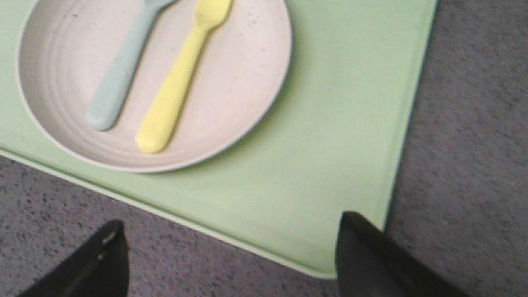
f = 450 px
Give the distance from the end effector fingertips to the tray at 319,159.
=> Approx. 19.8 cm.
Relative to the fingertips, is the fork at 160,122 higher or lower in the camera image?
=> Higher.
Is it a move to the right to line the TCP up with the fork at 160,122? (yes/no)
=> No.
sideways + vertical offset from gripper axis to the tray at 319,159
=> 5.6 cm to the right, then 5.7 cm down.
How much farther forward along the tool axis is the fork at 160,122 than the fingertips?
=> Approx. 19.8 cm.
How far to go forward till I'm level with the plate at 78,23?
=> Approx. 26.9 cm.
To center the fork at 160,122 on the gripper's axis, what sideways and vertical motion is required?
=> 5.3 cm to the left, then 3.7 cm down.
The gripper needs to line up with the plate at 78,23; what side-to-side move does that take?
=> 12.6 cm to the left.
